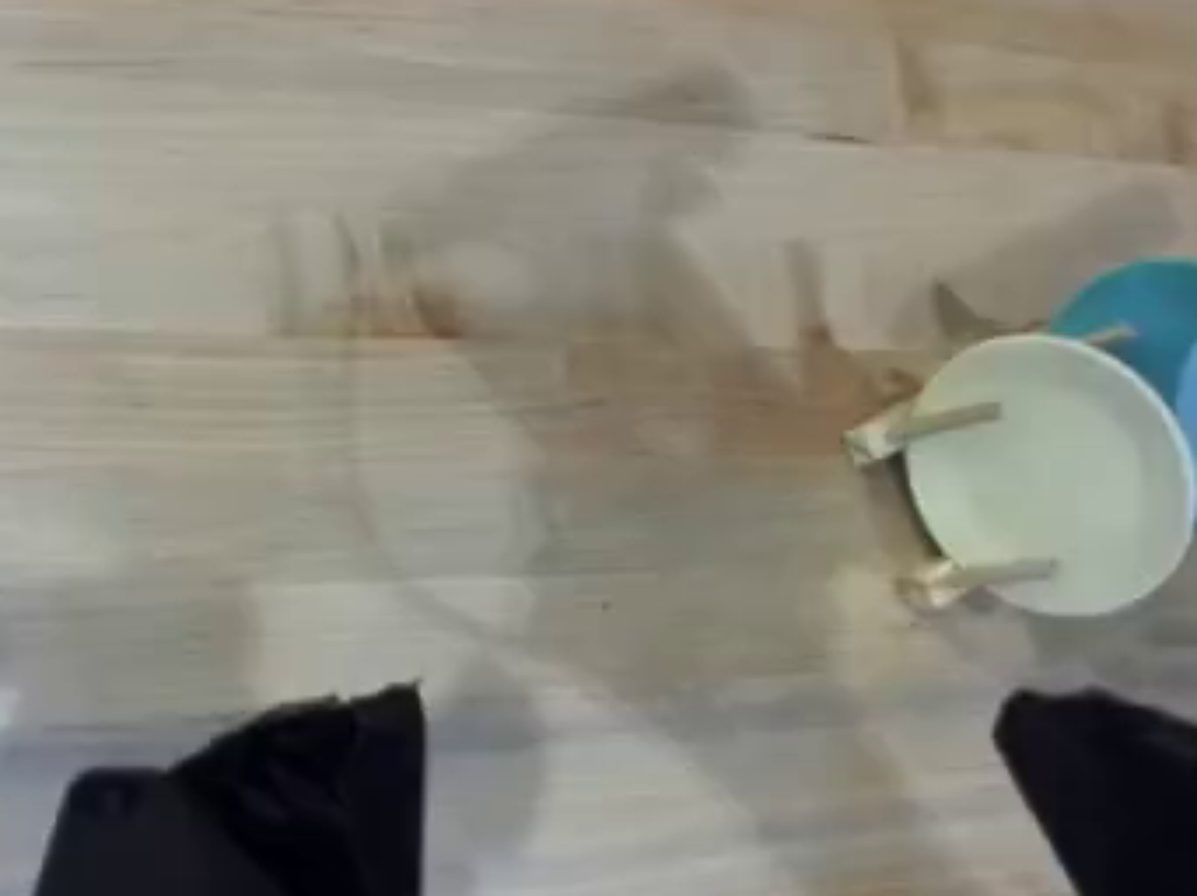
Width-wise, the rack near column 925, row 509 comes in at 11.3 centimetres.
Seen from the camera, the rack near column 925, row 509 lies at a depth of 53.9 centimetres.
